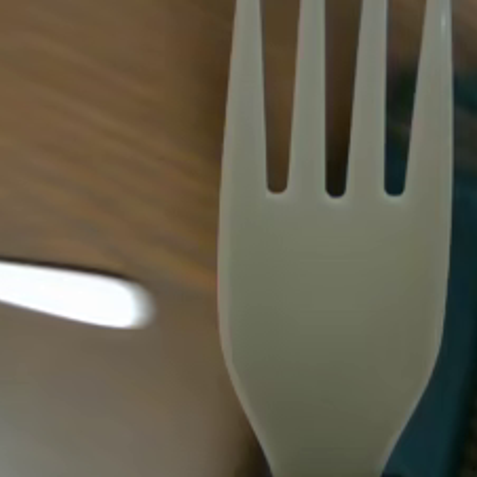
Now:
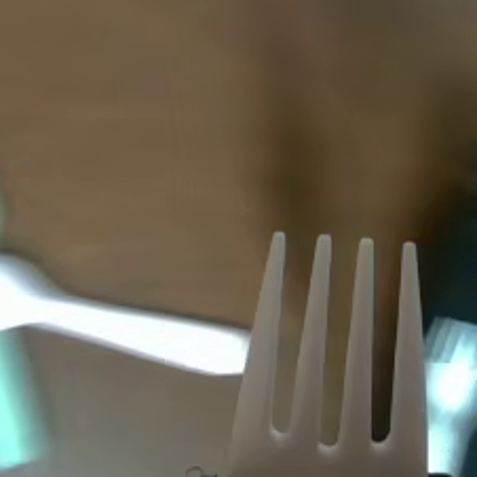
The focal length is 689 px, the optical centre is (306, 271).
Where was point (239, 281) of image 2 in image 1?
[127, 227]
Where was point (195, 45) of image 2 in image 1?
out of view
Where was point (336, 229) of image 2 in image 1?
hidden
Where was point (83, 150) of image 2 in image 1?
out of view
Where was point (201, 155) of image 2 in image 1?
[78, 82]
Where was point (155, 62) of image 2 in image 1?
out of view
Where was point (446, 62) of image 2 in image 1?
out of view
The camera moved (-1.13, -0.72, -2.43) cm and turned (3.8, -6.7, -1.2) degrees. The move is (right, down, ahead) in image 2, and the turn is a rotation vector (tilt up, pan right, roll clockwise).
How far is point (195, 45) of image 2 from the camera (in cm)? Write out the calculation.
Match in image 1: out of view, so can't triangulate
Estimated depth ≈ 36.3 cm
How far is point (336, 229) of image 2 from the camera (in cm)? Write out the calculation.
Match in image 1: hidden, so can't triangulate
Estimated depth ≈ 36.7 cm
